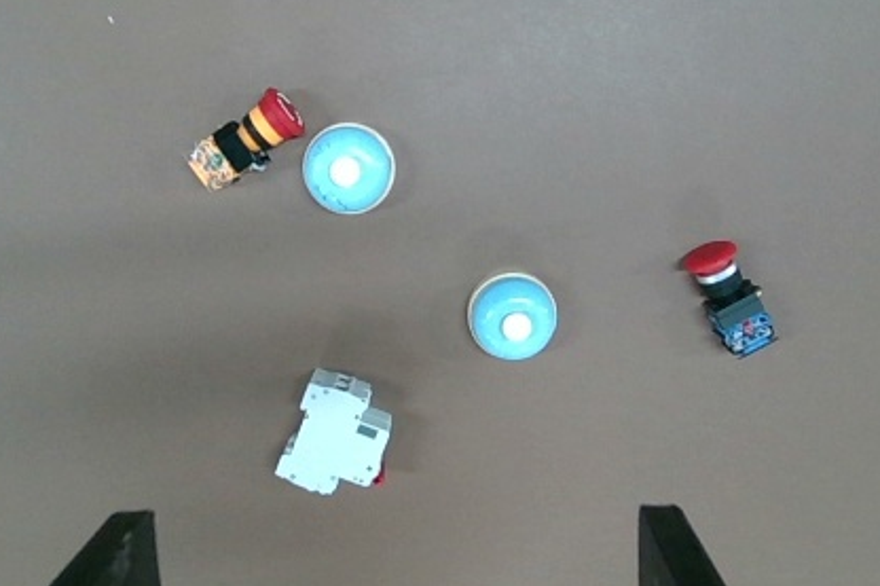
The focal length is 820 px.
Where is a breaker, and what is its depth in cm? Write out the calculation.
Position in the image: (333, 432)
Edge pixels: (320, 493), (361, 382)
Apparent span = √((361 - 320)² + (493 - 382)²) = 118 px
Real span ≈ 8.2 cm
Depth = focal length × real span / apparent span = 820 × 8.2 / 118 = 57.0 cm
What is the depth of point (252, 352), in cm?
59.8
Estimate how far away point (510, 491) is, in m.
0.616
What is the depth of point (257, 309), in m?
0.594
